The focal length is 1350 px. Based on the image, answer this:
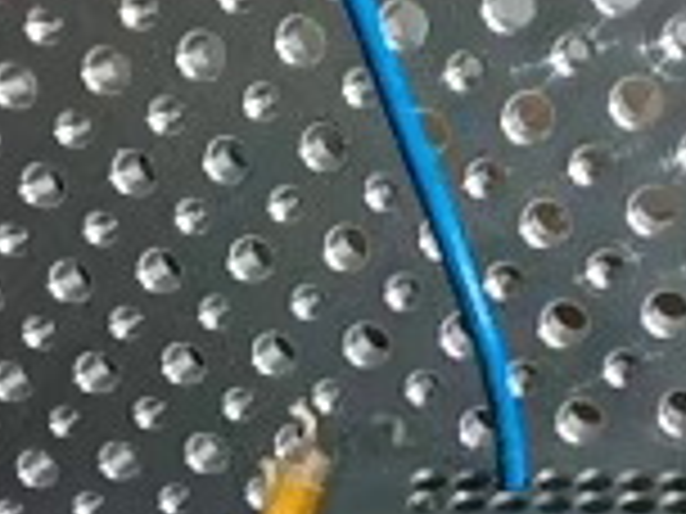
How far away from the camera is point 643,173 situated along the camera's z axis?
0.796ft

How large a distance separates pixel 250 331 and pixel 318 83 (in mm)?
53

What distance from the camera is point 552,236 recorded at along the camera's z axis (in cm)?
25.4

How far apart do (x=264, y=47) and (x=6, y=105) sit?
56 millimetres

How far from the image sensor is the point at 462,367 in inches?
10.41

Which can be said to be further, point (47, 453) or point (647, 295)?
point (47, 453)

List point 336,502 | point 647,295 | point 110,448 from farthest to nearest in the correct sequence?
point 110,448 > point 647,295 > point 336,502

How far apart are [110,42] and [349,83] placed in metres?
0.047

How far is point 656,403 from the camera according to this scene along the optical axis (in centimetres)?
25.3

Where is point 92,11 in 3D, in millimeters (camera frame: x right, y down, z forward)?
(-46, -46, 269)

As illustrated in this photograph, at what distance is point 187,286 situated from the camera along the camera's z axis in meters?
0.279

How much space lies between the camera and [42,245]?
0.942 feet

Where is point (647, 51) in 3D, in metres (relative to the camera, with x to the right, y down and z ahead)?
(0.053, -0.036, 0.237)

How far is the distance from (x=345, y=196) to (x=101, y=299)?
58 millimetres

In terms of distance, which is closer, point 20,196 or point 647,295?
point 647,295

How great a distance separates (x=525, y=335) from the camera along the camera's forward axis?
25.8 cm

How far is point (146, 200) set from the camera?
276mm

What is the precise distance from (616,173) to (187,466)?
0.112 m

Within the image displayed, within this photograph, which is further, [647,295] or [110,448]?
[110,448]

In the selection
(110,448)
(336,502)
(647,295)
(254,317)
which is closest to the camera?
(336,502)

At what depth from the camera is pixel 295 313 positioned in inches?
10.74

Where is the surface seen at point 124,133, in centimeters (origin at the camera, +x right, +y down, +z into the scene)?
(-4.2, -2.4, 27.4)

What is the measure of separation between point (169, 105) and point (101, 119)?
0.045ft
